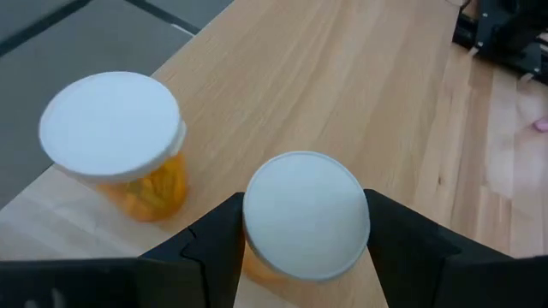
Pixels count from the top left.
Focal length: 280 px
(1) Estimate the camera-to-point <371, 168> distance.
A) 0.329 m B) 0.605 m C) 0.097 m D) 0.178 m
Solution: D)
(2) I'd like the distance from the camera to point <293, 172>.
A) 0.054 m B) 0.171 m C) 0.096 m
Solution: C)
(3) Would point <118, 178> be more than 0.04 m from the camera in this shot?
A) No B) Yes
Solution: B)
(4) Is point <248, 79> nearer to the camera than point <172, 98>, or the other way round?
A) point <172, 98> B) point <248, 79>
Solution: A)
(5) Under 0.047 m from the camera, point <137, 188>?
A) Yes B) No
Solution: B)
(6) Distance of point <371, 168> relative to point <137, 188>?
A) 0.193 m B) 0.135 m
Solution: B)
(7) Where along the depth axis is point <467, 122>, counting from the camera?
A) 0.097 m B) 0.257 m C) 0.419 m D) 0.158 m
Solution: C)
